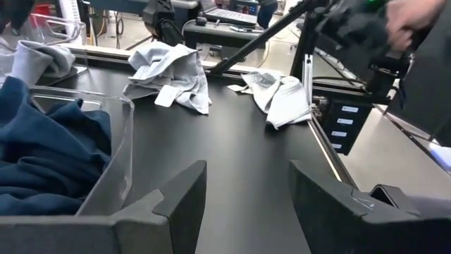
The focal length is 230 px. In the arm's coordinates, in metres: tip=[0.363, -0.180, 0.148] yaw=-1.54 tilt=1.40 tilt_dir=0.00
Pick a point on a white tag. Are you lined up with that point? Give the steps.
White tag: pixel (168, 94)
Where the gripper would land if it went straight down: below the picture
Error right in the picture: about -0.114 m
Error up in the picture: about 0.365 m
Picture right, in the arm's axes = (cos(yaw), sin(yaw)) = (cos(-1.54), sin(-1.54)) = (0.031, -1.000)
Picture up, in the arm's axes = (-sin(yaw), cos(yaw)) = (1.000, 0.031)
Move = error right * picture right + error up * picture up = -0.114 * (0.031, -1.000) + 0.365 * (1.000, 0.031) = (0.361, 0.125) m
New position = tip + move = (0.363, -0.180) + (0.361, 0.125) = (0.724, -0.055) m
Distance to move = sqrt(0.361^2 + 0.125^2) = 0.382 m
Lined up (within 0.02 m)? 0.382 >= 0.02, so no
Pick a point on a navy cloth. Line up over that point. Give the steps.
Navy cloth: pixel (55, 142)
Where the gripper would land if it went straight down: below the picture
Error right in the picture: about -0.146 m
Error up in the picture: about 0.073 m
Picture right, in the arm's axes = (cos(yaw), sin(yaw)) = (cos(-1.54), sin(-1.54)) = (0.031, -1.000)
Picture up, in the arm's axes = (-sin(yaw), cos(yaw)) = (1.000, 0.031)
Move = error right * picture right + error up * picture up = -0.146 * (0.031, -1.000) + 0.073 * (1.000, 0.031) = (0.068, 0.148) m
New position = tip + move = (0.363, -0.180) + (0.068, 0.148) = (0.431, -0.032) m
Distance to move = sqrt(0.068^2 + 0.148^2) = 0.163 m
Lined up to begin with (within 0.02 m)? 0.163 >= 0.02, so no
